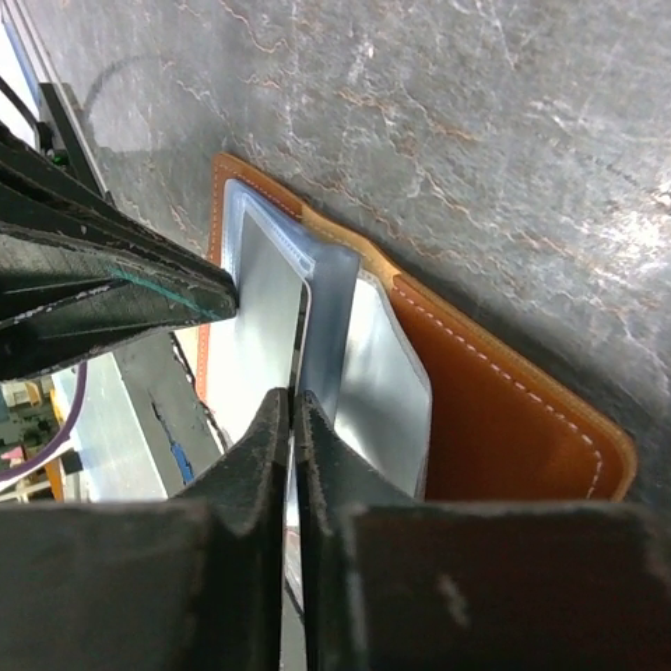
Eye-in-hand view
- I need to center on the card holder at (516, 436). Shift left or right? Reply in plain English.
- In the photo, the card holder at (516, 436) is found to the right of the gripper.
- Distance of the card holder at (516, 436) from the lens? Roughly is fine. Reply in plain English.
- The card holder at (516, 436) appears at a camera distance of 10 centimetres.
